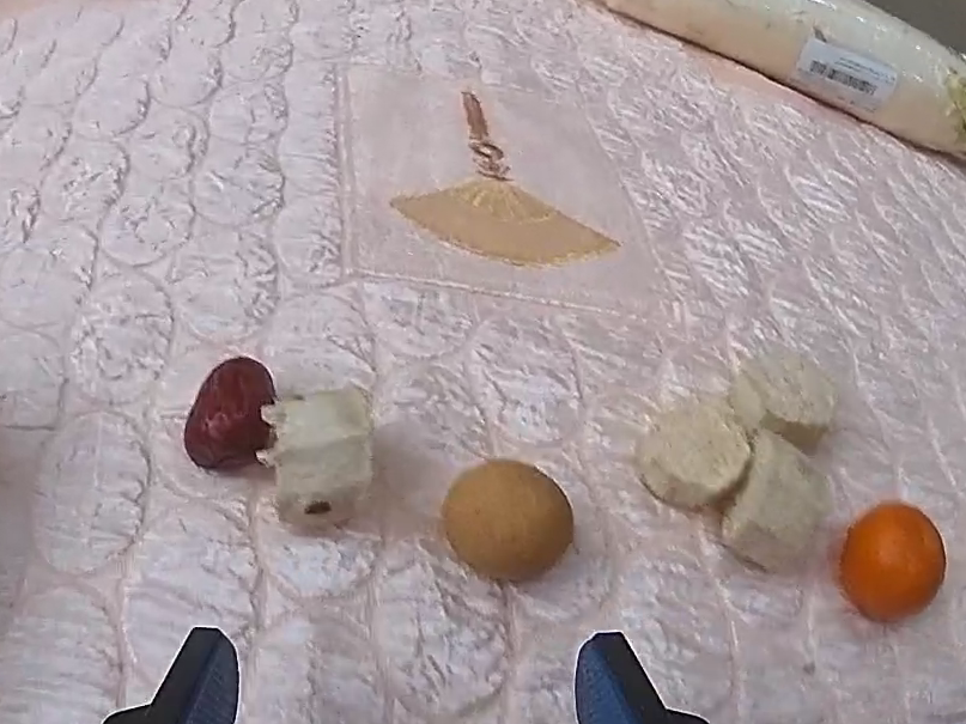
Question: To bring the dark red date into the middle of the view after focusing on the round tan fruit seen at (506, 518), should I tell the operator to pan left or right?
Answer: Left.

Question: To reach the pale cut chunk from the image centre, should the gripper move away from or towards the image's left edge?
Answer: Towards.

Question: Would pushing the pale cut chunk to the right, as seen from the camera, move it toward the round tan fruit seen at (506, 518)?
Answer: Yes.

